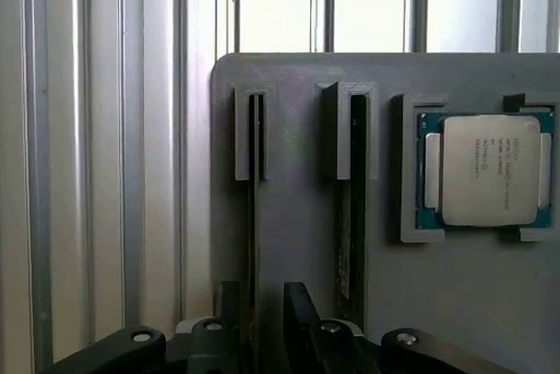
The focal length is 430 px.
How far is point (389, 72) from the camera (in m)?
0.174
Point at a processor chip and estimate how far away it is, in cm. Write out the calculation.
Pixel: (491, 151)
Opposite edges: (490, 115), (490, 225)
Span in pixels = 225 - 115 = 110 px
Physical span: about 4.2 cm
Distance = focal length * physical span / span in pixels = 430 * 4.2 / 110 = 16.4 cm
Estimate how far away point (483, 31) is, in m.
0.181
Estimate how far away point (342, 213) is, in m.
0.172
